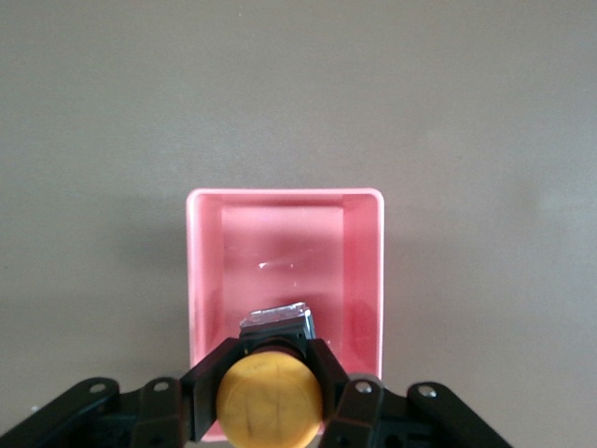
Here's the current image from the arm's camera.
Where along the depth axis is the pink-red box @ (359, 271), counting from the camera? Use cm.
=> 24.1 cm.
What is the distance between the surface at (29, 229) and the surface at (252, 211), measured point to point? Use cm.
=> 15.8 cm.
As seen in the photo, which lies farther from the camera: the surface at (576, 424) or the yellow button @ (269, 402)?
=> The surface at (576, 424).
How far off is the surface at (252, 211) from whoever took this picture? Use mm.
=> 266 mm.
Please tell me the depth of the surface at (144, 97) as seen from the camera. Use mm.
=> 256 mm.
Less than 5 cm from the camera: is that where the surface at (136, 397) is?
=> No.
